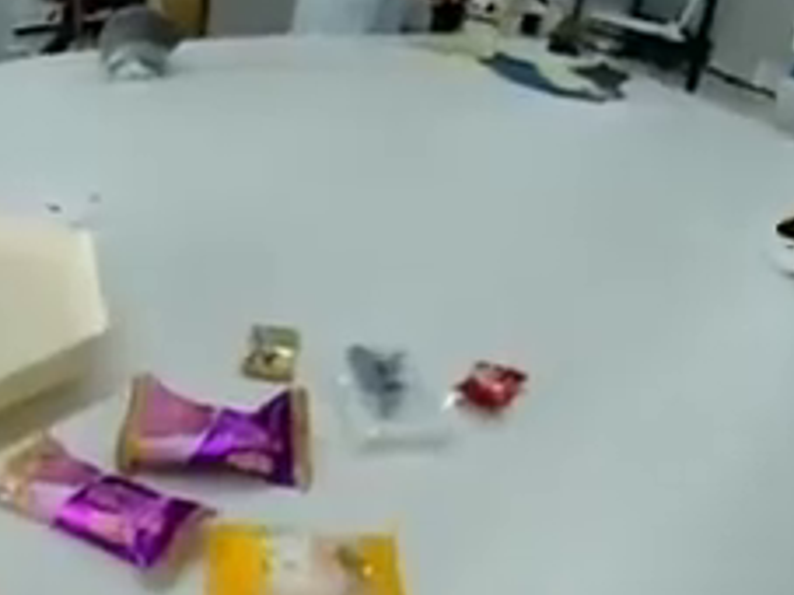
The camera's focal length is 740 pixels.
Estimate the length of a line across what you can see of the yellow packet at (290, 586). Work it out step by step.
Real span ≈ 7.2 cm
Endpoints: (208, 586), (403, 586)
Span in pixels = 403 − 208 = 195 px
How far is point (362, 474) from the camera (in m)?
0.325
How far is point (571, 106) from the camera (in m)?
1.109
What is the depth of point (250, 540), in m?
0.266
